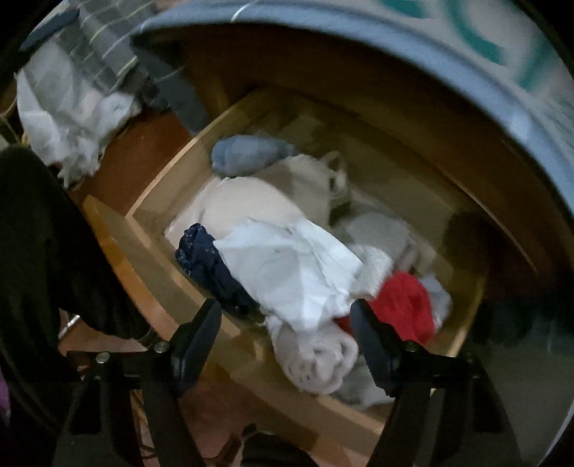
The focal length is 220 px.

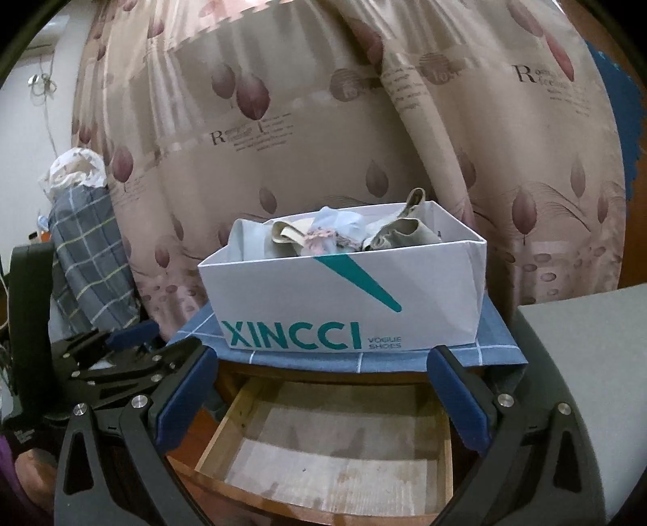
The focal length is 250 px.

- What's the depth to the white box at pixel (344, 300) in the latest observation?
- 225 mm, roughly.
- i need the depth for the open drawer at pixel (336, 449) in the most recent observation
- It's about 345 mm away.
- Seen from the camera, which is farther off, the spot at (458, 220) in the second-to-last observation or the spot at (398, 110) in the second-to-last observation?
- The spot at (458, 220) in the second-to-last observation is further.
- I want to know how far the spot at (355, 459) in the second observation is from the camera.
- I'd estimate 321 mm.
